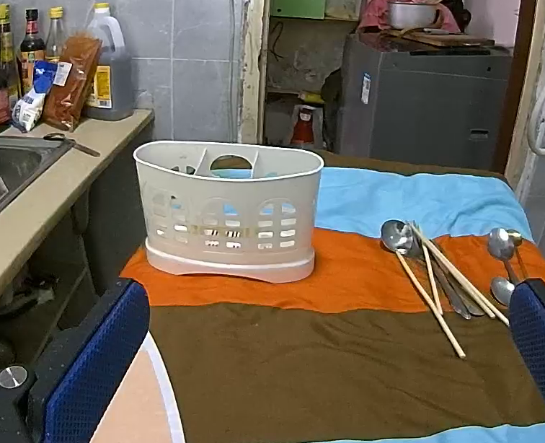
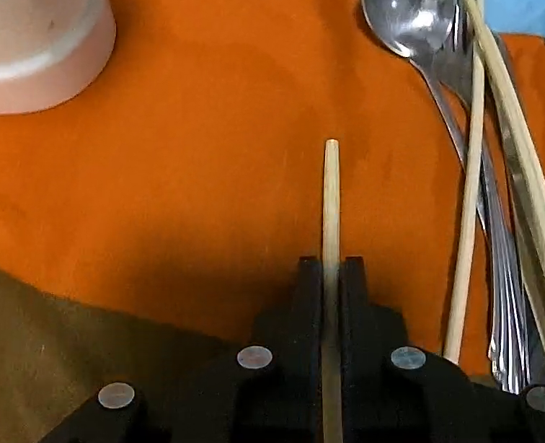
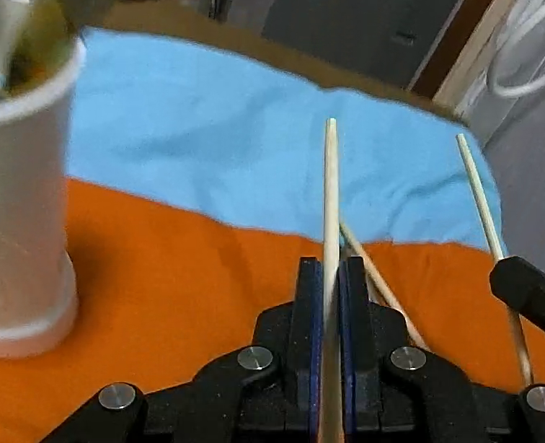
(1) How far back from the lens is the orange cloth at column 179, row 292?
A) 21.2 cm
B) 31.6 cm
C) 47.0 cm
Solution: A
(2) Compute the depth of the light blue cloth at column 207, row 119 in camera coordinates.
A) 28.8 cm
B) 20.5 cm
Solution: A
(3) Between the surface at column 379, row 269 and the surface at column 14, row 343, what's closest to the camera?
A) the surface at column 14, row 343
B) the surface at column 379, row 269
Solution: A
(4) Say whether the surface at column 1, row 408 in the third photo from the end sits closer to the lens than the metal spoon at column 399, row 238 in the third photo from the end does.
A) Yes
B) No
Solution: A
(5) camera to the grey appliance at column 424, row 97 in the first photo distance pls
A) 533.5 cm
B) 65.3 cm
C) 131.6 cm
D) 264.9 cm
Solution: C
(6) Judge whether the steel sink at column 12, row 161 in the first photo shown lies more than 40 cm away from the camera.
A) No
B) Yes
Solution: B
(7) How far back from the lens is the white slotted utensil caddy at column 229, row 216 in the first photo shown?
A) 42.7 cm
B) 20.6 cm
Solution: A
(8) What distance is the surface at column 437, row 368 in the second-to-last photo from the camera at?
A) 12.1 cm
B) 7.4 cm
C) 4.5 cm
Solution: B
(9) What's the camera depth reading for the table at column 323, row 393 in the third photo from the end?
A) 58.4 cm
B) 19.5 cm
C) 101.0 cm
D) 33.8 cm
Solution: D
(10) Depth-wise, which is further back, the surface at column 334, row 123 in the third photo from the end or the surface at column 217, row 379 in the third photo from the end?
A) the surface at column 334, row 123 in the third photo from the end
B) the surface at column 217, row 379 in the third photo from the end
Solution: A
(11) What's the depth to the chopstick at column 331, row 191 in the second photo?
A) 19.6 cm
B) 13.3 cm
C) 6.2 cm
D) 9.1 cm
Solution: B
